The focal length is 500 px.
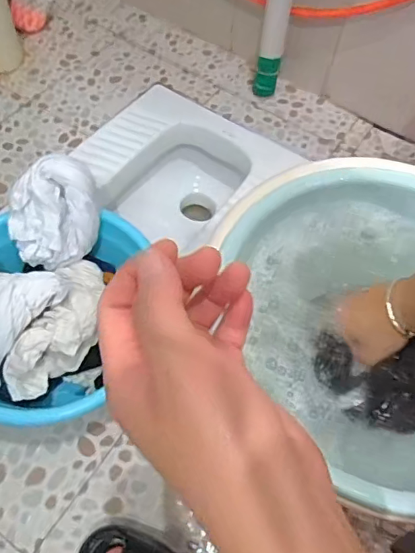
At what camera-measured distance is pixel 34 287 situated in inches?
25.74

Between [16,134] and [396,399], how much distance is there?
0.875 meters

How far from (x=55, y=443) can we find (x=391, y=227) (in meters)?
0.541

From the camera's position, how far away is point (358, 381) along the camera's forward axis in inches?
19.32

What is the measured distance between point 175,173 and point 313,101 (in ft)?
1.180

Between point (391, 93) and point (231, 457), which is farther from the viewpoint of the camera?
point (391, 93)

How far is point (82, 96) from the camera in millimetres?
1062

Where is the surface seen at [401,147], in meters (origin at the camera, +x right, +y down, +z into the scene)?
(0.422, -0.282, 1.057)

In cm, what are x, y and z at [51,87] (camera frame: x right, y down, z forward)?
(-34.2, -41.5, 107.1)

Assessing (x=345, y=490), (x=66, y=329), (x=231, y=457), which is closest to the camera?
(x=231, y=457)

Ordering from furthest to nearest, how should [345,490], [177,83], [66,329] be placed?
[177,83], [66,329], [345,490]

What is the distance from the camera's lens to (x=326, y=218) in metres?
0.553

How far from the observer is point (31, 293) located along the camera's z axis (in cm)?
65.1

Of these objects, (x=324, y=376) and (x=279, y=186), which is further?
(x=279, y=186)

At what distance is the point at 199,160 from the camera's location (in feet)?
3.727

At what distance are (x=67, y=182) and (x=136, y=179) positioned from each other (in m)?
0.365

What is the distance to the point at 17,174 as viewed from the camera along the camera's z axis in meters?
0.942

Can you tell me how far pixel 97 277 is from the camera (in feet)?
2.527

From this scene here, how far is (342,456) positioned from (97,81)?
0.942 metres

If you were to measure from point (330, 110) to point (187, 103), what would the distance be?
32.2 cm

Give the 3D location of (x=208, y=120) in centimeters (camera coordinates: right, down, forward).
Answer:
(0.1, -33.5, 104.6)

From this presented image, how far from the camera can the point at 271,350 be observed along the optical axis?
0.497 m

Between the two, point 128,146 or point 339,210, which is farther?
point 128,146
